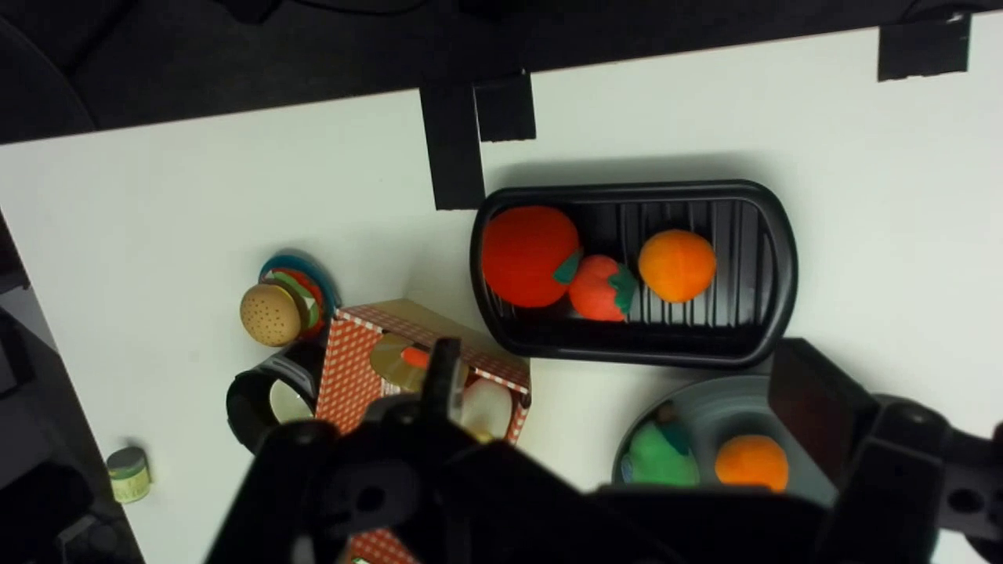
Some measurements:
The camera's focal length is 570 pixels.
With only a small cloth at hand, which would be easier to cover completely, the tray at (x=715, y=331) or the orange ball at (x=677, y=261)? The orange ball
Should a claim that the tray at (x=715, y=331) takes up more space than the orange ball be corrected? No
